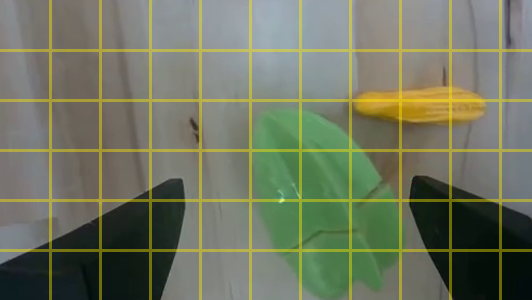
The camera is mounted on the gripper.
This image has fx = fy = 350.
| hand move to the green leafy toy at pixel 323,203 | right by 1.0 cm, down by 1.3 cm, forward by 1.3 cm |
